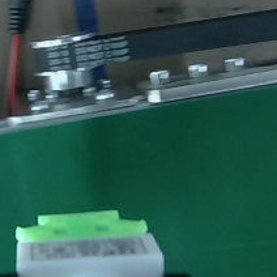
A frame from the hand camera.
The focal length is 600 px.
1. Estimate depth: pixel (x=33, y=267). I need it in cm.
Depth: 14.7 centimeters.
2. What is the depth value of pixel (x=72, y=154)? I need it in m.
I'd say 0.223 meters.
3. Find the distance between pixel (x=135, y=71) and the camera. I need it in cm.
Around 26.2 centimeters.
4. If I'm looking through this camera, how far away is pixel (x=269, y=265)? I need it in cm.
Around 24.6 centimeters.
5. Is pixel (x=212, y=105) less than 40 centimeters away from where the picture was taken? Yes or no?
yes
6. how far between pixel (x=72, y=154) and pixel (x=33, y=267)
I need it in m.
I'd say 0.080 meters.
